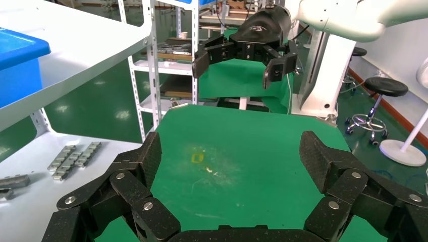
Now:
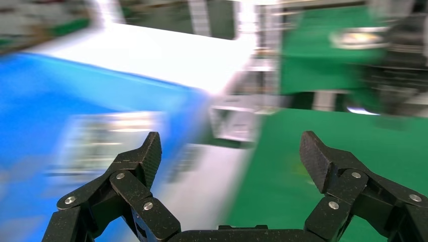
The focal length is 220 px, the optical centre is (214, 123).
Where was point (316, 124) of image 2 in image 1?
[216, 117]
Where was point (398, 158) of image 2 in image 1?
[277, 146]
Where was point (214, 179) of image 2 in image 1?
hidden
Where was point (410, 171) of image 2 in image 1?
[283, 157]
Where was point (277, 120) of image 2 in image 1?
[181, 112]
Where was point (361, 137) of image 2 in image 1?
[252, 129]
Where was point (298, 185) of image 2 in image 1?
[185, 170]
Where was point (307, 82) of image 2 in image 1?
[225, 87]
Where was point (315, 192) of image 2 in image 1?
[200, 176]
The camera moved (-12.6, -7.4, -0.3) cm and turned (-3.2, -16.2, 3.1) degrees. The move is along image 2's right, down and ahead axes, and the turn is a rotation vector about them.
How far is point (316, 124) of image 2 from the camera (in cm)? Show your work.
Same point in image 1: (216, 117)
Lens distortion: small
With the camera's turn undone = (216, 117) rotated by (3.2, 16.2, -3.1) degrees = (279, 102)
Disparity in x = 279 - 316 = -37 px
Pixels from centre = 279 - 214 = 65 px
Depth = (focal length · move right - pixels from centre · move ahead) / disparity = (220 · (-12.6) - 65 · (-0.3)) / (-37) = (-2772 - (-19.5)) / (-37) = -2752.5 / (-37) = 74.4 cm
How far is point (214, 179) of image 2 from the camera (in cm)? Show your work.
Same point in image 1: hidden, so can't triangulate
Estimated depth ≈ 78.1 cm
